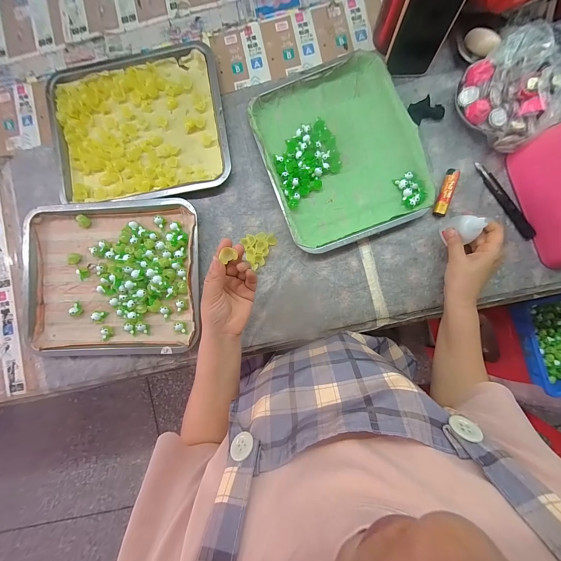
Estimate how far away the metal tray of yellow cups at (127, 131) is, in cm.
43.1
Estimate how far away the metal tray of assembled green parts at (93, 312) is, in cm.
41.8
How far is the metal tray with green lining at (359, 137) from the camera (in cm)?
40.8
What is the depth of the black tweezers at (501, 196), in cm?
39.7
